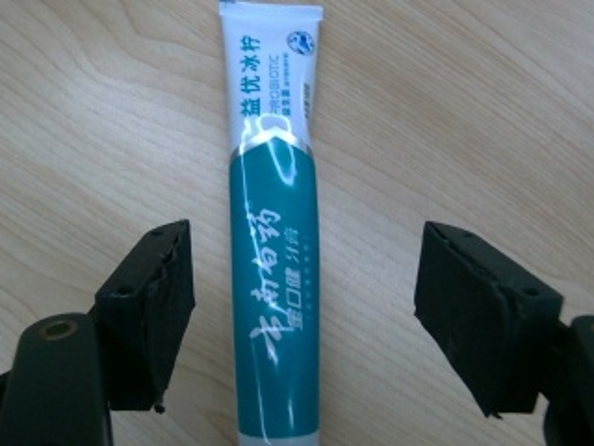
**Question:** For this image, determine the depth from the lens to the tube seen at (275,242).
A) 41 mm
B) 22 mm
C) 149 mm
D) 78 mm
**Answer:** C

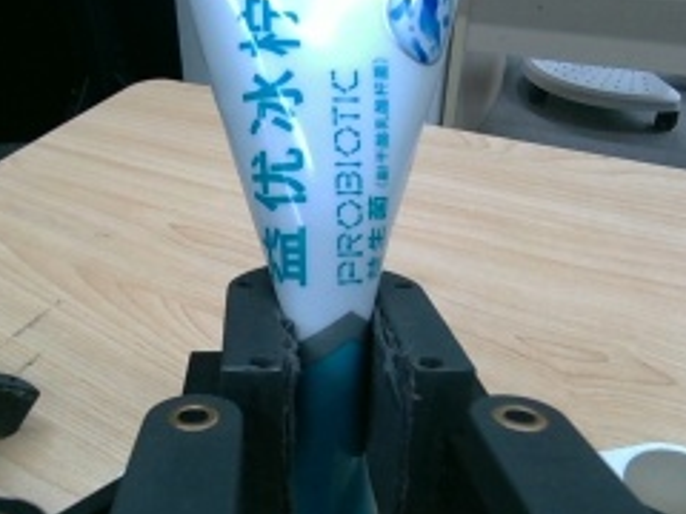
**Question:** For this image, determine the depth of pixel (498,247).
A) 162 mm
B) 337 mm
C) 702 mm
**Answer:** B

